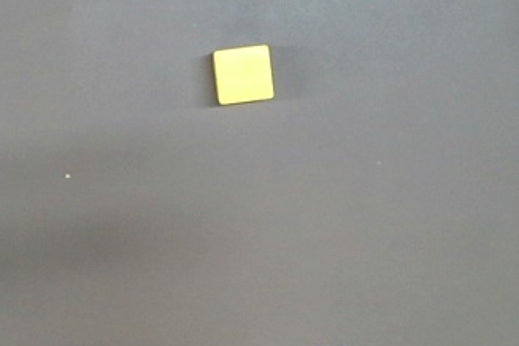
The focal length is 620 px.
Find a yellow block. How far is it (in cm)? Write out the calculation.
Pixel: (242, 67)
Edges: (215, 78), (271, 71)
Apparent size = √((271 - 215)² + (78 - 71)²) = 56 px
Physical size ≈ 5.3 cm
Distance = focal length × physical size / apparent size = 620 × 5.3 / 56 = 58.7 cm
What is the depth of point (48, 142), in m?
0.617
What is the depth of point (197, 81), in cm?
60.5
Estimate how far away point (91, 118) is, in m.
0.612
